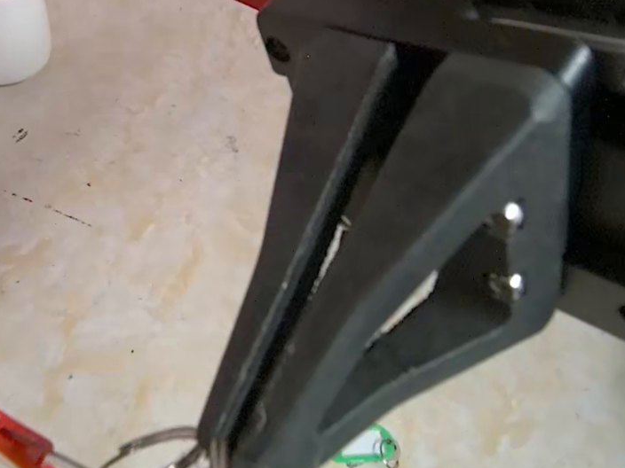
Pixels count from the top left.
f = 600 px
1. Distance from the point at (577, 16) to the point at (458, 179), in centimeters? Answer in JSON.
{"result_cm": 3.9}
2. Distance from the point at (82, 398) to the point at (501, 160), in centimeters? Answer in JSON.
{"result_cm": 36.4}
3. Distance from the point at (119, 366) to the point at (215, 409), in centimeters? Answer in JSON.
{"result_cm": 32.8}
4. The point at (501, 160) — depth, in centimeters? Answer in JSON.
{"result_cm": 10.3}
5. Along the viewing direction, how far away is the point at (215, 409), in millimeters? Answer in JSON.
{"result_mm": 112}
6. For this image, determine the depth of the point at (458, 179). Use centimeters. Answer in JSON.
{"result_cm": 10.3}
